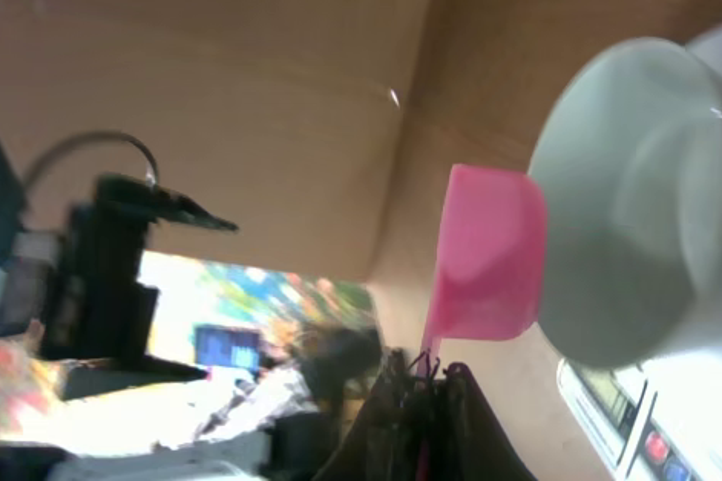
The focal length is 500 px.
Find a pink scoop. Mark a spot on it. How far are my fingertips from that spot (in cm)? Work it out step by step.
Where the fingertips would meet: at (434, 387), depth ≈ 9.5 cm
Pink scoop: at (492, 222), depth ≈ 11.7 cm
Ahead = object depth − fingertip depth = 11.7 − 9.5 = 2.2 cm
Right of the fingertips ≈ 1.4 cm
Down from the fingertips ≈ -3.1 cm
Straight-line distance = √(ahead² + right² + down²) = √(2.2² + 1.4² + (-3.1)²) = 4.1 cm
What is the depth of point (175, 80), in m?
0.850
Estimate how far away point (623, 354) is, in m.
0.163
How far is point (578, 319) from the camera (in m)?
0.207
